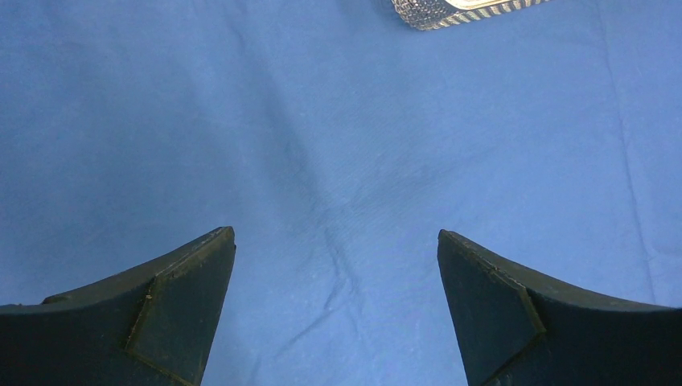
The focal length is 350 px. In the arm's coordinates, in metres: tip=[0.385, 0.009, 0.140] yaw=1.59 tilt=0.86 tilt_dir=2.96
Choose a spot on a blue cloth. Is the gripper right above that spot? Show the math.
Blue cloth: at (306, 124)
Where the gripper would land: (301, 212)
Error right in the picture: about 0.003 m
Error up in the picture: about 0.066 m
Picture right, in the arm's axes = (cos(yaw), sin(yaw)) = (cos(1.59), sin(1.59)) = (-0.019, 1.000)
Picture up, in the arm's axes = (-sin(yaw), cos(yaw)) = (-1.000, -0.019)
Move = error right * picture right + error up * picture up = 0.003 * (-0.019, 1.000) + 0.066 * (-1.000, -0.019) = (-0.066, 0.002) m
Target = tip + move = (0.385, 0.009) + (-0.066, 0.002) = (0.319, 0.011) m
Distance to move = sqrt((-0.066)^2 + 0.002^2) = 0.066 m
Lined up (within 0.02 m)? 0.066 >= 0.02, so no
